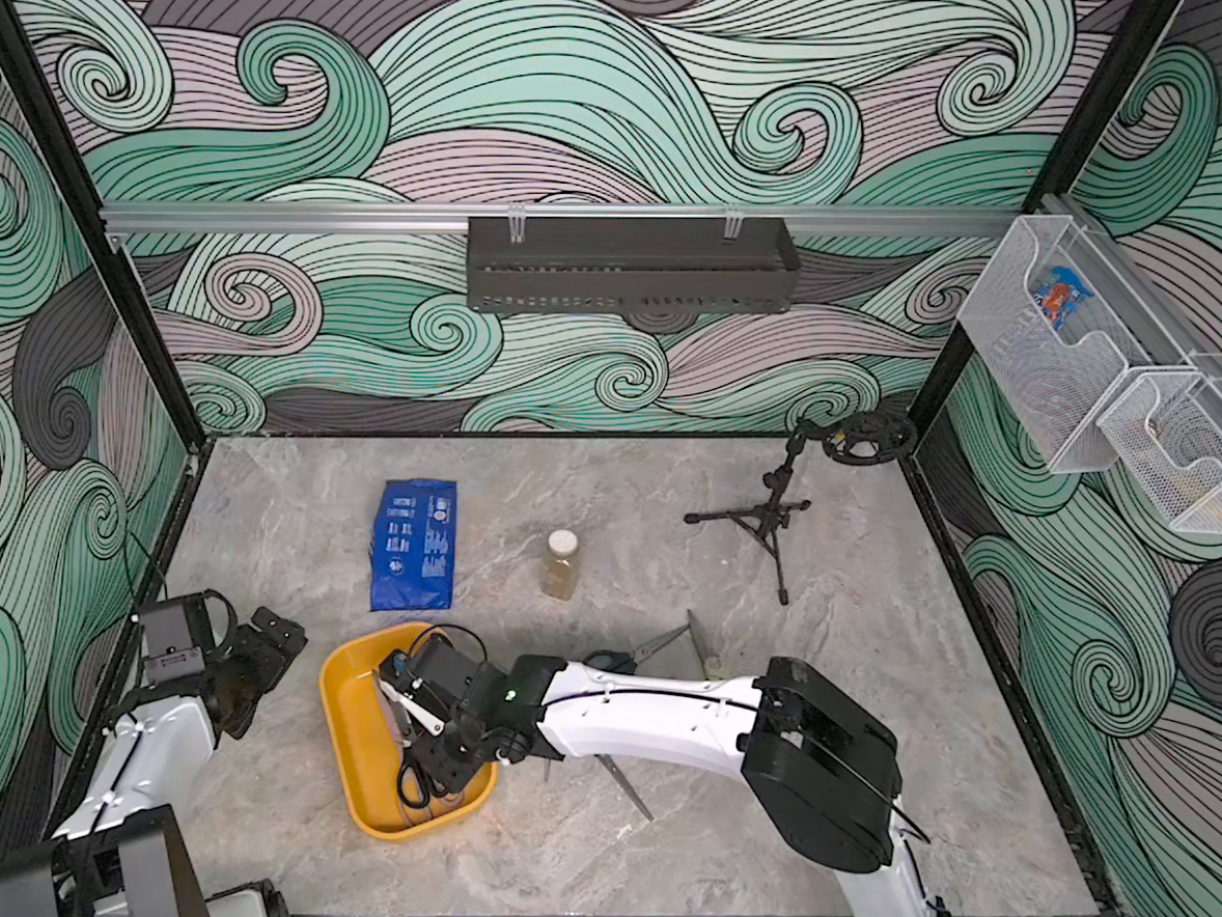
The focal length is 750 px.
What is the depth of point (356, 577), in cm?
106.4
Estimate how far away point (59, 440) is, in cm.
92.2
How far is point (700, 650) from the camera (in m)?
0.982
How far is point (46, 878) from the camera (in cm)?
41.9
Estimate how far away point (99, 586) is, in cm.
100.9
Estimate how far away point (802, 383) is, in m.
1.214
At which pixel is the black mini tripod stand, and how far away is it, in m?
(854, 438), 0.882 m
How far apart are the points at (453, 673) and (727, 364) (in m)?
0.736
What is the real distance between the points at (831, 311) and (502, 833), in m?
0.846
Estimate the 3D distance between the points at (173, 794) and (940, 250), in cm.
110.1
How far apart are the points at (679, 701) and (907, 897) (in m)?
0.240
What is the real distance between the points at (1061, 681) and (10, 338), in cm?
130.8
